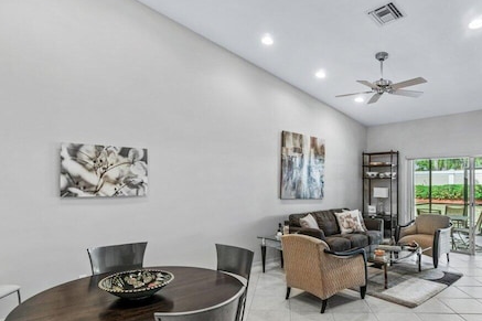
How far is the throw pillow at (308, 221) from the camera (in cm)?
522.3
